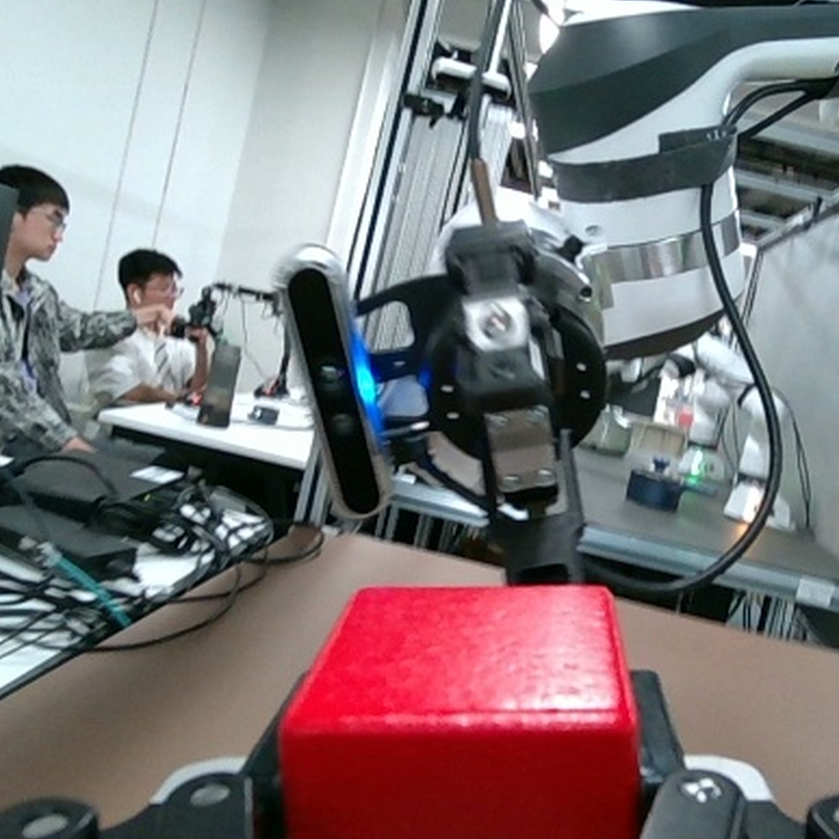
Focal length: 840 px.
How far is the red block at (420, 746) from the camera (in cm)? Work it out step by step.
Physical span ~ 4.9 cm
Edge pixels: (280, 746), (636, 746)
Span in the image = 636 - 280 = 356 px
Distance from the camera = focal length * physical span / span in the image = 840 * 4.9 / 356 = 11.6 cm
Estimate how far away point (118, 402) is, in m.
2.656
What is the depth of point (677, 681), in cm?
102.5
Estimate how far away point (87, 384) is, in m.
2.642
